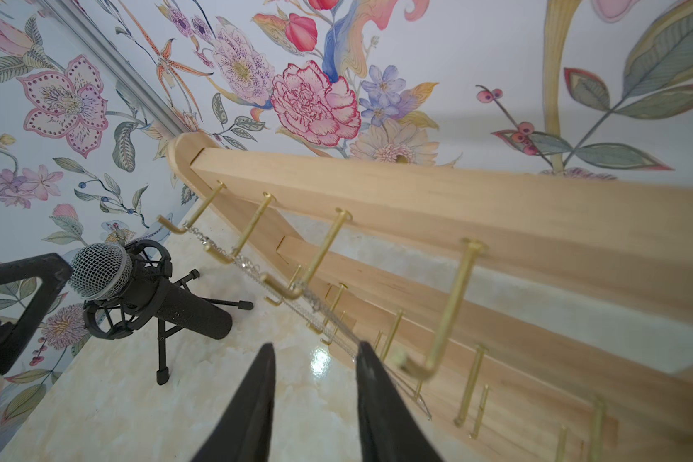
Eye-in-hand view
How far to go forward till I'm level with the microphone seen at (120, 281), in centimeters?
14.3cm or so.
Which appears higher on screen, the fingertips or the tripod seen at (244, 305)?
The tripod seen at (244, 305) is higher in the photo.
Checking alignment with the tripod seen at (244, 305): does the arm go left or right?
Going by the photo, left.
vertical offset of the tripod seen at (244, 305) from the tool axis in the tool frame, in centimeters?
You'd move 22.9cm down.
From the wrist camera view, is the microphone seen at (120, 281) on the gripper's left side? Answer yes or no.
Yes
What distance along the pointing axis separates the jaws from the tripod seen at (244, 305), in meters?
I'd say 0.249m.
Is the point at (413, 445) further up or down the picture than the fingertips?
In the picture, the point at (413, 445) appears further down.
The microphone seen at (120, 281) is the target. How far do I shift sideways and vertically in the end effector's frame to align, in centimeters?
Go 18.7cm to the left and 9.3cm down.
